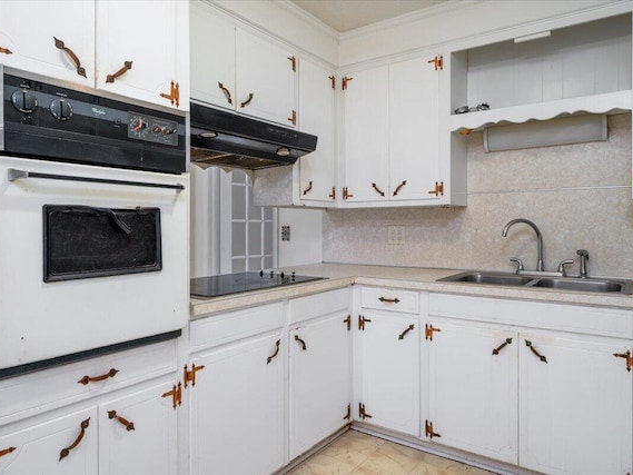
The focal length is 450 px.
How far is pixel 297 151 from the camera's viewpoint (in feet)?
7.78

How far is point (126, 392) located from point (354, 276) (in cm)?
143

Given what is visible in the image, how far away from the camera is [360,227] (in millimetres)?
3291

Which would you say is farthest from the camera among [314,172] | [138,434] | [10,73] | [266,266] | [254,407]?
[266,266]

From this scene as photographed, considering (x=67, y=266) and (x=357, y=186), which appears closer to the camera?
(x=67, y=266)

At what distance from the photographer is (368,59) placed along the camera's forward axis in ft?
9.53

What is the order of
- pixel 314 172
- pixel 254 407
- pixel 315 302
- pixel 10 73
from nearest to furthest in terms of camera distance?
pixel 10 73 → pixel 254 407 → pixel 315 302 → pixel 314 172

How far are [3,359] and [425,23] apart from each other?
265cm

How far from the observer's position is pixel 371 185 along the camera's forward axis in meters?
2.91

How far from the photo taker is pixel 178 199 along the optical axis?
1.58 m

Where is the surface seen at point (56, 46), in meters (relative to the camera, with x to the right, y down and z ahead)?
(-0.73, -0.53, 1.27)

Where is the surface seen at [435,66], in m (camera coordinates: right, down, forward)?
(0.70, -1.01, 2.65)

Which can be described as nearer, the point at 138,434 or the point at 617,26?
the point at 138,434

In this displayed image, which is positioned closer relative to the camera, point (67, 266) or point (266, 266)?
point (67, 266)

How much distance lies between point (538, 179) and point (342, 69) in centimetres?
143

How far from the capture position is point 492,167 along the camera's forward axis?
275 centimetres

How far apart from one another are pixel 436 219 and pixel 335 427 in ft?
4.73

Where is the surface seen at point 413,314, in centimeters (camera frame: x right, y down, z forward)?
(52, 41, 240)

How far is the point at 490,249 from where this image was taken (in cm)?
277

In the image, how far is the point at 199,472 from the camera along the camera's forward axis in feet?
5.65

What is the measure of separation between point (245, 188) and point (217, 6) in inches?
54.5

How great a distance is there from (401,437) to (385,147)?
1.73 meters

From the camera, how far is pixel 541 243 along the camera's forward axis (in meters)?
2.55
